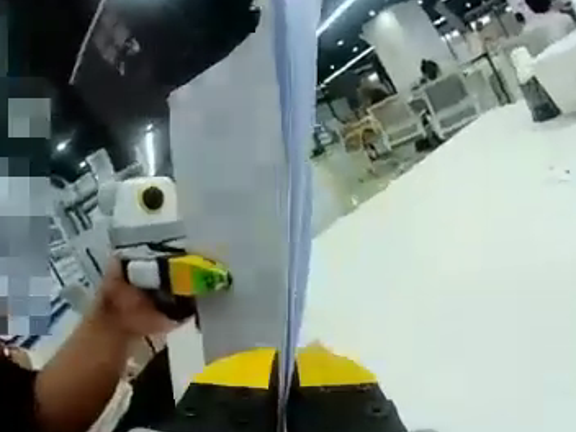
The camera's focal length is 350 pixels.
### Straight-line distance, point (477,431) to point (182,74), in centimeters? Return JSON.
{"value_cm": 88.3}

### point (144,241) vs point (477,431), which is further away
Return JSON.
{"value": "point (144,241)"}

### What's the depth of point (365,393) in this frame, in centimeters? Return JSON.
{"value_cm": 8.5}

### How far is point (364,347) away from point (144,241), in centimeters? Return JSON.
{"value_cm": 24.2}

